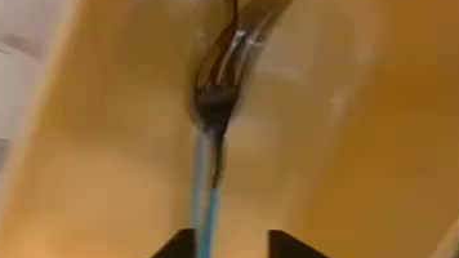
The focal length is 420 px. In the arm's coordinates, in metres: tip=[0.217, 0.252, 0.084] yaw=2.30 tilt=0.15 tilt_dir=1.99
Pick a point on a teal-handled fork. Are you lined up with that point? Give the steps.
Teal-handled fork: pixel (208, 147)
Spot straight below the gripper: (192, 136)
Error right in the picture ~ 0.007 m
Error up in the picture ~ -0.005 m
Picture right, in the arm's axes = (cos(yaw), sin(yaw)) = (cos(2.30), sin(2.30)) = (-0.666, 0.746)
Picture up, in the arm's axes = (-sin(yaw), cos(yaw)) = (-0.746, -0.666)
Move = error right * picture right + error up * picture up = 0.007 * (-0.666, 0.746) + (-0.005) * (-0.746, -0.666) = (-0.001, 0.009) m
Goal = tip + move = (0.217, 0.252) + (-0.001, 0.009) = (0.216, 0.261) m
Distance to move = sqrt((-0.001)**2 + 0.009**2) = 0.009 m
Lined up (within 0.02 m)? 0.009 < 0.02, so yes
